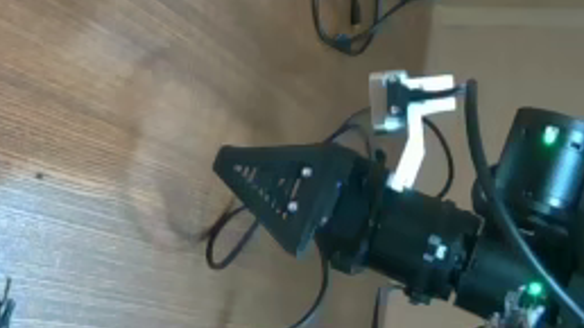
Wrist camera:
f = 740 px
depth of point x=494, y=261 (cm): 42.4
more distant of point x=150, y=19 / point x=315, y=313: point x=315, y=313
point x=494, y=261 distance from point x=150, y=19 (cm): 28.9
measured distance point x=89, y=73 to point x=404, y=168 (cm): 21.5
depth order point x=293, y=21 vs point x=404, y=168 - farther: point x=293, y=21
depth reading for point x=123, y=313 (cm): 54.7
